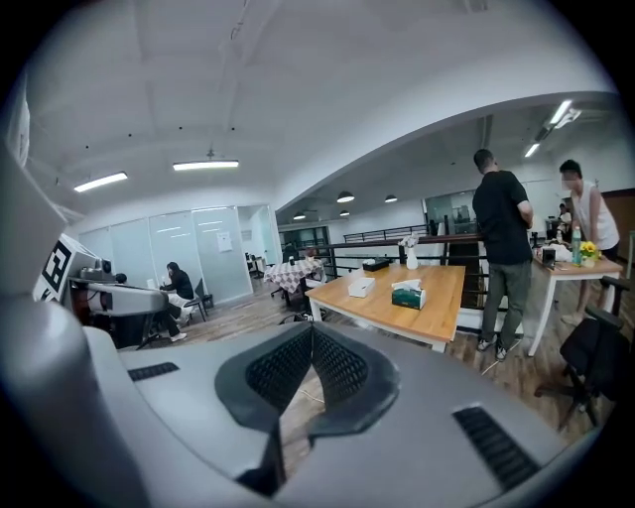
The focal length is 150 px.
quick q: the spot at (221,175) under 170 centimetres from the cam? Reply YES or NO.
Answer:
NO
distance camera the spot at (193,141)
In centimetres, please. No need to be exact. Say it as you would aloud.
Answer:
two hundred thirty-one centimetres
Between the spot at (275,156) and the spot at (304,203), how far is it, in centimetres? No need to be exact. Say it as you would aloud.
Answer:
three hundred twenty-eight centimetres
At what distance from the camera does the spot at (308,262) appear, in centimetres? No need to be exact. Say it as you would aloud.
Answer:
two hundred sixty-six centimetres
